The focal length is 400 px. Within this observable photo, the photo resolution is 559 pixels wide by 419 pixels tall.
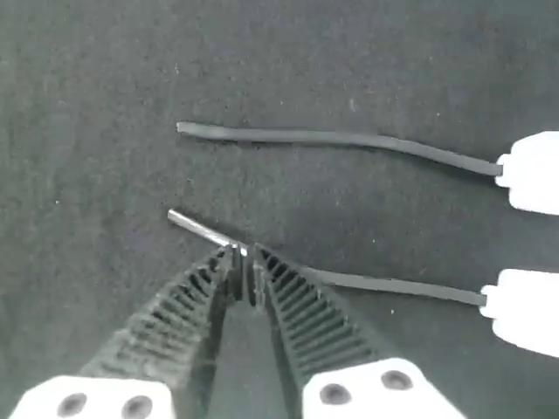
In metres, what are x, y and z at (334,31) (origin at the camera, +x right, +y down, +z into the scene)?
(0.026, -0.074, 0.171)

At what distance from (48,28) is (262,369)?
0.545ft

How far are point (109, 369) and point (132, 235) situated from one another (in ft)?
0.284

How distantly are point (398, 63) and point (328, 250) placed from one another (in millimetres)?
86

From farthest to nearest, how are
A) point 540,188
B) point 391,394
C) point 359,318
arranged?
point 540,188
point 359,318
point 391,394

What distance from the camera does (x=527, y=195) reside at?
16.0cm

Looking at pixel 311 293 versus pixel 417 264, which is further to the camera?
pixel 417 264

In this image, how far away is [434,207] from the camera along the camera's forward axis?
16.5cm

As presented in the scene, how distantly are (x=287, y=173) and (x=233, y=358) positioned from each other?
0.075 m

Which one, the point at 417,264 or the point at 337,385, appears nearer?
the point at 337,385

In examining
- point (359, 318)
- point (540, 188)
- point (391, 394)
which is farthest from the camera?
point (540, 188)

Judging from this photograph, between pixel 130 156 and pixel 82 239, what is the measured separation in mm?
39

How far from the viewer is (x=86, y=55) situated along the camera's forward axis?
0.169 meters

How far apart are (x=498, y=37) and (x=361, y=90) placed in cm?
6.5

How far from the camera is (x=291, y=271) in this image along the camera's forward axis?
0.115 meters

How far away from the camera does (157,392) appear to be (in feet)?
0.240

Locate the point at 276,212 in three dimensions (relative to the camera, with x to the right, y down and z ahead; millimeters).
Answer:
(1, 4, 163)

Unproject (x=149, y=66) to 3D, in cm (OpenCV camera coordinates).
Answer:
(-5.3, -5.8, 16.8)

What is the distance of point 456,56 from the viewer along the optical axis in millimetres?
171

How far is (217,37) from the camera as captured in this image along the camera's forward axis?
0.170 meters

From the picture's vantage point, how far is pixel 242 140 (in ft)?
0.544

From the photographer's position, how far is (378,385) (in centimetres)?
7.6

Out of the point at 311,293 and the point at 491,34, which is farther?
the point at 491,34
